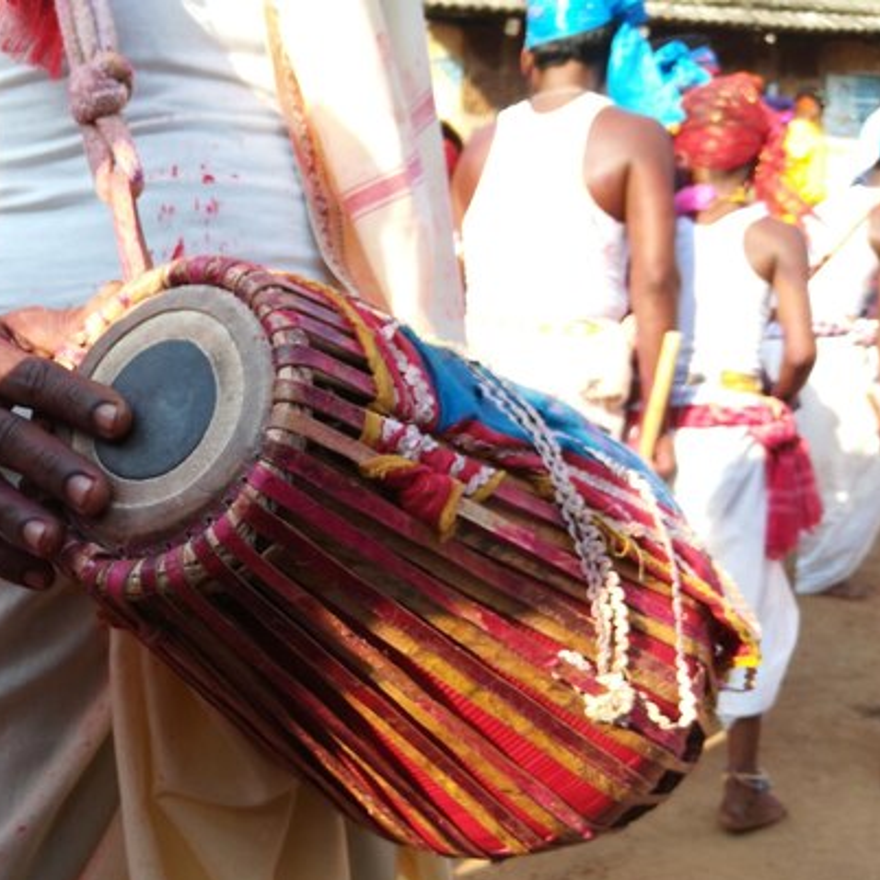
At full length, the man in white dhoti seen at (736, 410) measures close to 1.63 meters.
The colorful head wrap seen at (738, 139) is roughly 0.23 meters across.
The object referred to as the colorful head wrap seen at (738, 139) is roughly 0.36 meters long.
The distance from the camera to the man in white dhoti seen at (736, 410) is 4.64 meters.
